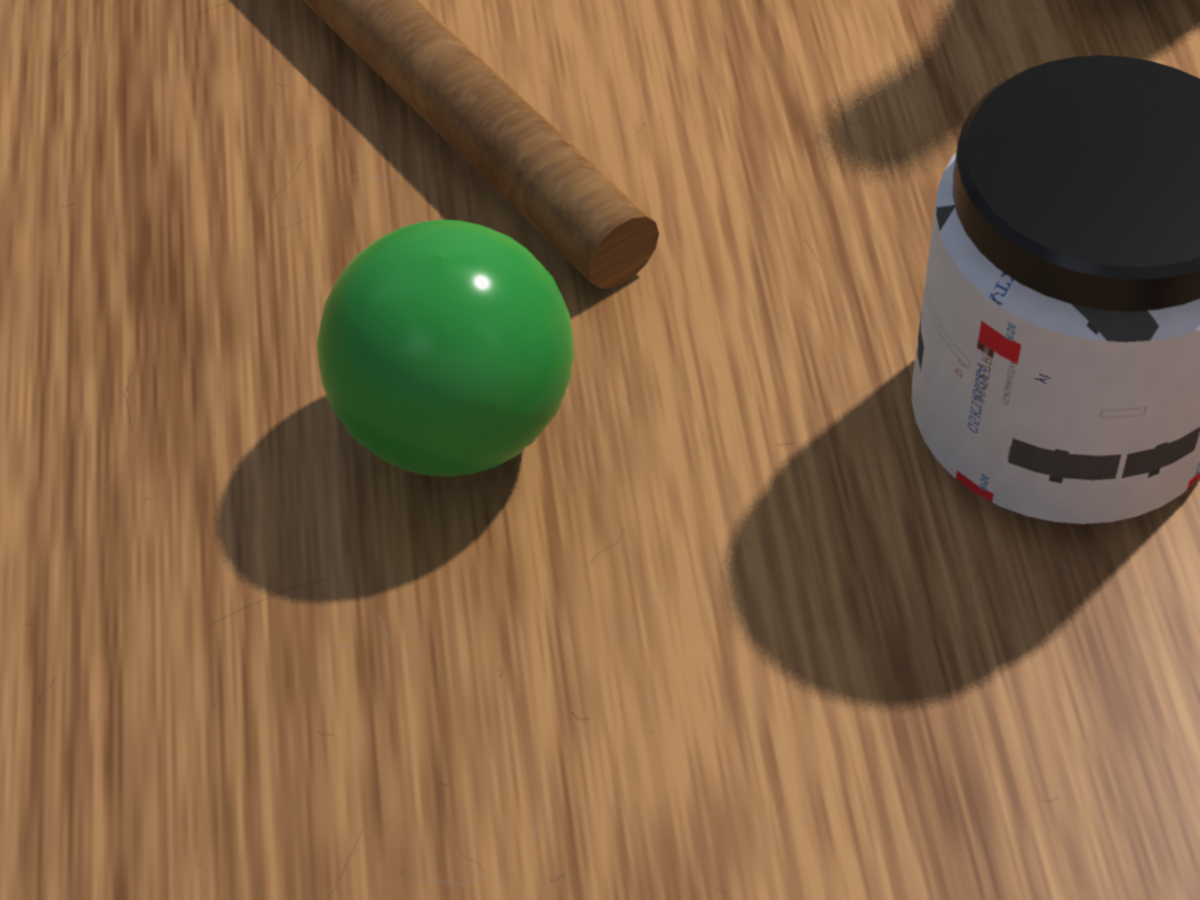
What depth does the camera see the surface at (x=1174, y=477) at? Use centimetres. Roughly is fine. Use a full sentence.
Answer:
The surface at (x=1174, y=477) has a depth from the camera of 59 cm.
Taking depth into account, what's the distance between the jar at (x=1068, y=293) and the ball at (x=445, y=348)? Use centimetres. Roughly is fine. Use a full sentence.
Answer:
The distance from the jar at (x=1068, y=293) to the ball at (x=445, y=348) is 15 cm.
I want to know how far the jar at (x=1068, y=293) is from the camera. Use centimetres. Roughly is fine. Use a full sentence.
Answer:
From the viewpoint of this photo, the jar at (x=1068, y=293) is 54 cm away.
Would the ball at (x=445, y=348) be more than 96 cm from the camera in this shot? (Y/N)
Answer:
N
